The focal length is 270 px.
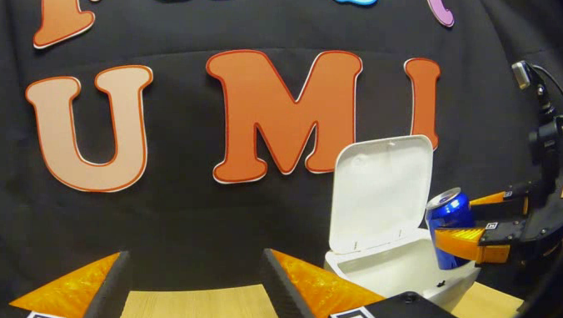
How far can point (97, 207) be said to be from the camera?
53.3cm

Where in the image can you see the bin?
(409, 267)

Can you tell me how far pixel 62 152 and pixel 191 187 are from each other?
335 millimetres

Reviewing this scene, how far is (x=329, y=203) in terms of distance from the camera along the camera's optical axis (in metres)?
0.70

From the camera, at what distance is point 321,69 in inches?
23.84

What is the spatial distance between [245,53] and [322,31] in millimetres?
213

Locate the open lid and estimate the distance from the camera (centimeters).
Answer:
[380,192], 43.1 centimeters

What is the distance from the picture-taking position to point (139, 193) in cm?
55.8

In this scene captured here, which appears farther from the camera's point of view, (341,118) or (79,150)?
(341,118)

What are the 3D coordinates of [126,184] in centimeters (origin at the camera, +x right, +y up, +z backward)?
(-35.3, -7.5, -53.7)

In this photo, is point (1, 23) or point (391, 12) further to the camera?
point (391, 12)

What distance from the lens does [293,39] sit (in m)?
0.57

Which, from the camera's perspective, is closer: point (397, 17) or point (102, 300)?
point (102, 300)

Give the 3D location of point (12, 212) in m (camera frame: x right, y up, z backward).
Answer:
(-0.636, -0.179, -0.394)

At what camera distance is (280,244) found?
0.69 meters

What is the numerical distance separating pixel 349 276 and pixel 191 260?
421mm

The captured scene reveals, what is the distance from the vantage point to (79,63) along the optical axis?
44.0cm

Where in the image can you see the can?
[449,221]

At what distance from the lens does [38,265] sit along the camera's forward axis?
0.44 meters

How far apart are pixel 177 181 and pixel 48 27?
1.832ft
